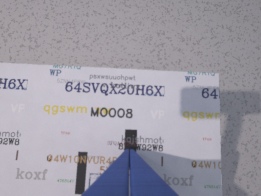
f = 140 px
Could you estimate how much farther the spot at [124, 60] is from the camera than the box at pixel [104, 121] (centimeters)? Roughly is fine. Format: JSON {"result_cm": 7}
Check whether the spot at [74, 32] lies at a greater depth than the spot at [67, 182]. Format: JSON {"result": true}
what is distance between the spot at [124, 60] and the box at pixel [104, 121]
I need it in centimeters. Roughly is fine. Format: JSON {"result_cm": 10}
